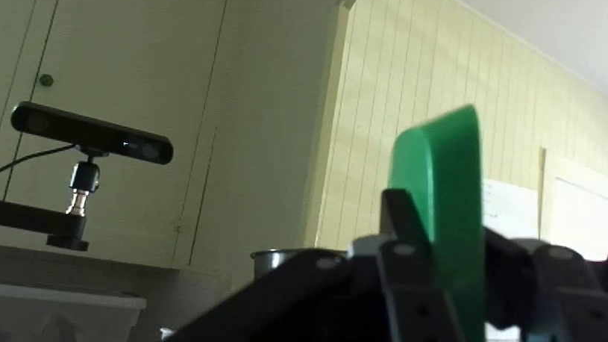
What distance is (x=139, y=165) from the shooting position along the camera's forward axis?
1.45 m

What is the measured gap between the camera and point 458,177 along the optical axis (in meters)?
0.14

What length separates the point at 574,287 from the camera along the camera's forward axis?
110 mm

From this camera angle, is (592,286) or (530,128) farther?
(530,128)

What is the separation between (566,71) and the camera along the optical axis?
129.94 inches

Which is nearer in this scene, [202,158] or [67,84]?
[67,84]

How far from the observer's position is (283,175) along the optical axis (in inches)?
47.20

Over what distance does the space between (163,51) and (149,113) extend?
18.3 centimetres

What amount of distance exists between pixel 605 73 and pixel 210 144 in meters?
2.71

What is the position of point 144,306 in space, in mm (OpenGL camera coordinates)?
(-326, -277, -1128)

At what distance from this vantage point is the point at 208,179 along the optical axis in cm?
152.6

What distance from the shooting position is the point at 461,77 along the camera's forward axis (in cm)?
275.8

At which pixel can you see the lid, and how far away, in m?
[457, 214], 0.136 m

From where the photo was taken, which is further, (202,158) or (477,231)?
(202,158)

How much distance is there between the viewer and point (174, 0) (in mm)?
1569

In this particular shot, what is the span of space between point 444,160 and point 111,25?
147.5cm

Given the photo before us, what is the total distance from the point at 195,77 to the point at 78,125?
1.00m

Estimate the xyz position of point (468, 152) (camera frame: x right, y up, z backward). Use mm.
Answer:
(42, 5, -140)
